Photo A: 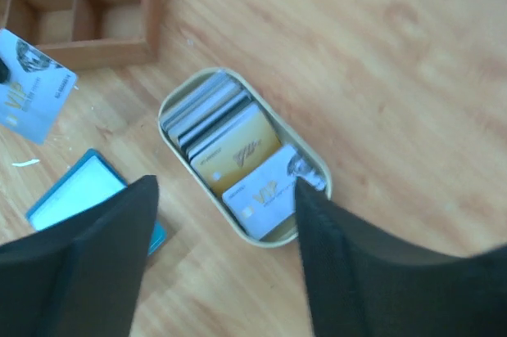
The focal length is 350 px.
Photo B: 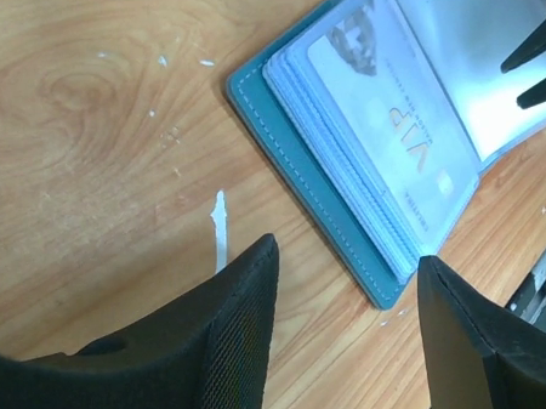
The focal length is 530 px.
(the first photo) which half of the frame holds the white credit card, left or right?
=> left
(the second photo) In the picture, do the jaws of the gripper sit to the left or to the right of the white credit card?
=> left
